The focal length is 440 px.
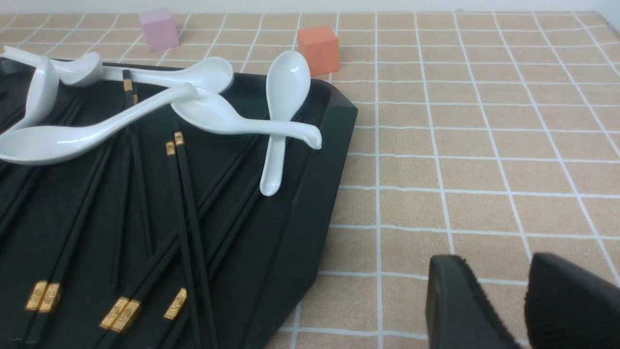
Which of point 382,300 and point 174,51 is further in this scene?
point 174,51

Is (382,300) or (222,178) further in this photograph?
(222,178)

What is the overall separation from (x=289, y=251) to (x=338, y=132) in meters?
0.128

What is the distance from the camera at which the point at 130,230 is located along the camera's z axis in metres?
0.334

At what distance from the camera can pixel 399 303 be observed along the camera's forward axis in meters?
0.281

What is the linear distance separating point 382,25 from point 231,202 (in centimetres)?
37.5

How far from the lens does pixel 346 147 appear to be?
0.357m

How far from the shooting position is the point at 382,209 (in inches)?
13.55

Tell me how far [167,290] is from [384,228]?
0.808 feet

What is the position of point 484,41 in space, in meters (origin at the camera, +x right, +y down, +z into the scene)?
(0.204, -0.174, 0.546)

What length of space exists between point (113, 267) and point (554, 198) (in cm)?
33.0

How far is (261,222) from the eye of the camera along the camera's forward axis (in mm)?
335

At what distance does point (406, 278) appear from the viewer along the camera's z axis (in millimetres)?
295

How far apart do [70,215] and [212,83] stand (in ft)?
0.599

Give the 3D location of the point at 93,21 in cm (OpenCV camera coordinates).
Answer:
(-32.9, -23.4, 64.2)

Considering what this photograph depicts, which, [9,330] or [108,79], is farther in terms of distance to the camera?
[108,79]

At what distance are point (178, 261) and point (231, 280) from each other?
0.041 metres

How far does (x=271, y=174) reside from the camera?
0.352 meters

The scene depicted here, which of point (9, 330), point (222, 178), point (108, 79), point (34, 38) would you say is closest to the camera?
point (9, 330)

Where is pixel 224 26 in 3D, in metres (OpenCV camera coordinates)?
(-0.132, -0.217, 0.616)

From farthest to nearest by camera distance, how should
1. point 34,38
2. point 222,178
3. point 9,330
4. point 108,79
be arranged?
point 34,38, point 108,79, point 222,178, point 9,330

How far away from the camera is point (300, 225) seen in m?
0.299

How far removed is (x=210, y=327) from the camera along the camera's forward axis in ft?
0.865
